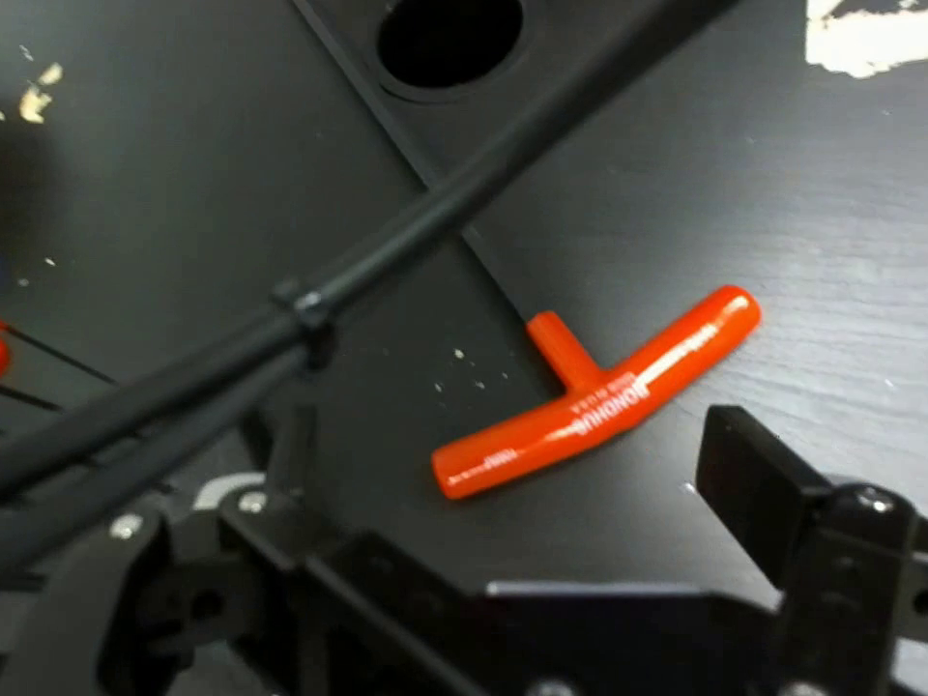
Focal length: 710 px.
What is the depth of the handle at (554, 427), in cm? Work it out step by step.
Actual size ≈ 13.1 cm
Edge pixels: (443, 491), (759, 310)
Size in the image = √((759 - 443)² + (491 - 310)²) = 364 px
Depth = focal length × actual size / size in the image = 710 × 13.1 / 364 = 25.6 cm
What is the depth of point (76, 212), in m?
0.366
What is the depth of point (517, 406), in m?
0.274
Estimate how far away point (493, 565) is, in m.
0.257
